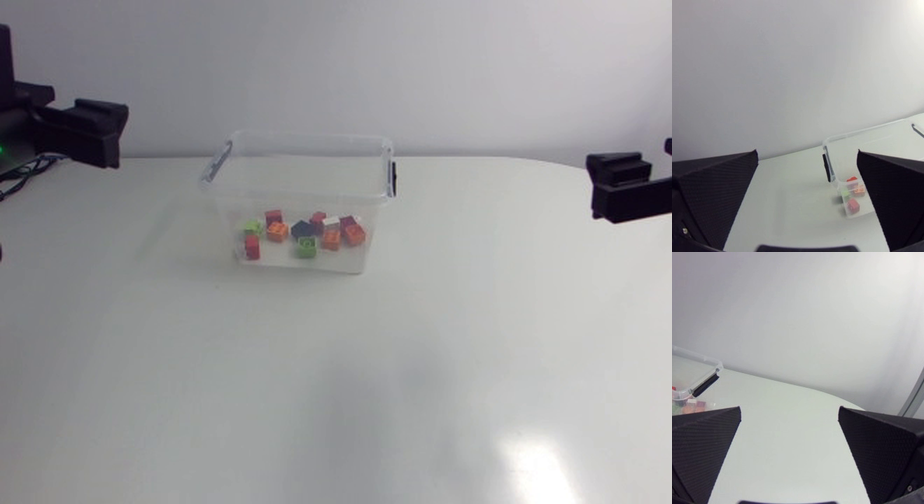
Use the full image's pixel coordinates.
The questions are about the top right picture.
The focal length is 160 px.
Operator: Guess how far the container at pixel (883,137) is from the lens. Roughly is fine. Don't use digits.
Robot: Four hundred twenty-one millimetres
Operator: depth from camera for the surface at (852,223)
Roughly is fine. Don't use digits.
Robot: Three hundred forty-four millimetres
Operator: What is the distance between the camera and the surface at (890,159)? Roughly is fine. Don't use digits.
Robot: Sixty-nine millimetres
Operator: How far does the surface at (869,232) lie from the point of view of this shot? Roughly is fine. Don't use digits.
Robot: Three hundred two millimetres
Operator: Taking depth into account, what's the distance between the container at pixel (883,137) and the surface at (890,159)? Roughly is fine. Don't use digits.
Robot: Four hundred nine millimetres
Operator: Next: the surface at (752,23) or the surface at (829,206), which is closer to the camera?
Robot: The surface at (829,206)
